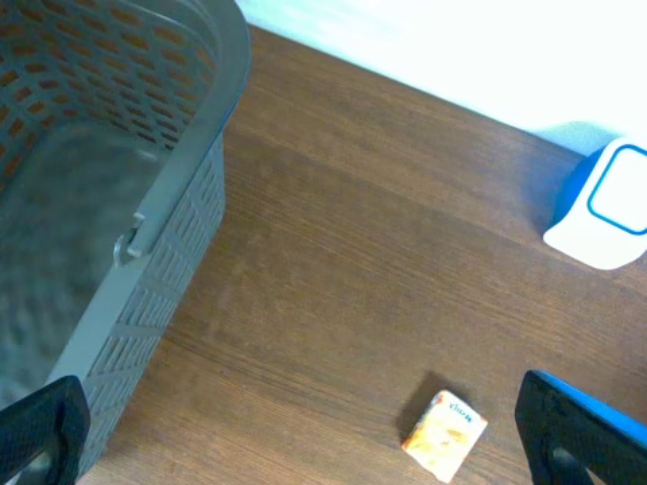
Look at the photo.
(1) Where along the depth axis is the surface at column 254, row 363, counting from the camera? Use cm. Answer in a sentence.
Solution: From the lens, the surface at column 254, row 363 is about 48.4 cm away.
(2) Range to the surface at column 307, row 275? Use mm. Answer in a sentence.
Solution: Seen from the camera, the surface at column 307, row 275 lies at a depth of 515 mm.
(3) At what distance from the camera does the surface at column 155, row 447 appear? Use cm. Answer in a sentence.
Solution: From the lens, the surface at column 155, row 447 is about 45.3 cm away.
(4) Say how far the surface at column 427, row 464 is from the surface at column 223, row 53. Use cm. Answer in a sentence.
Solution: The Euclidean distance from the surface at column 427, row 464 to the surface at column 223, row 53 measures 42.2 cm.
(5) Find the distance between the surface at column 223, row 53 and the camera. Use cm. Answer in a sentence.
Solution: Looking through the camera, the surface at column 223, row 53 is about 25.5 cm away.
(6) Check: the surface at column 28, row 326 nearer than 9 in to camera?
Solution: nope
